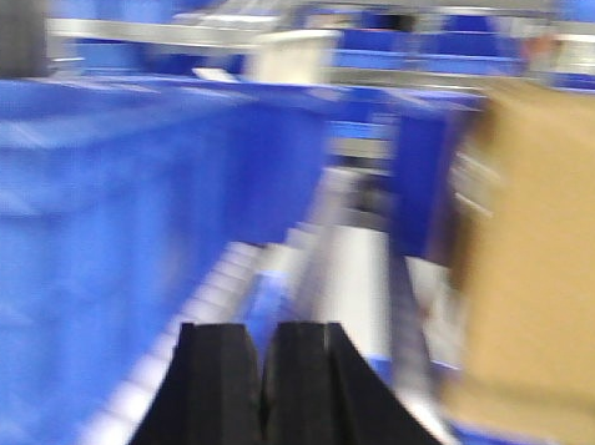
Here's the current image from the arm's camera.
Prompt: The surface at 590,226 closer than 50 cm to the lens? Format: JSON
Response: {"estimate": true}

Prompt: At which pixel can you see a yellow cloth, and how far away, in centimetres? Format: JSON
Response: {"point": null, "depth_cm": null}

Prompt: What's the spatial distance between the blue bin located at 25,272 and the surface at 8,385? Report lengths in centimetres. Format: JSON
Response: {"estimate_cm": 5.1}

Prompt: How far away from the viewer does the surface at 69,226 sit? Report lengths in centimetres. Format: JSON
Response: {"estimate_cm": 27.1}

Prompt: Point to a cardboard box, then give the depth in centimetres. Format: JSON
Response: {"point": [560, 259], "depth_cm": 32.4}

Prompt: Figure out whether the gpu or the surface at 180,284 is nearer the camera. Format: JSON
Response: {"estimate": null}

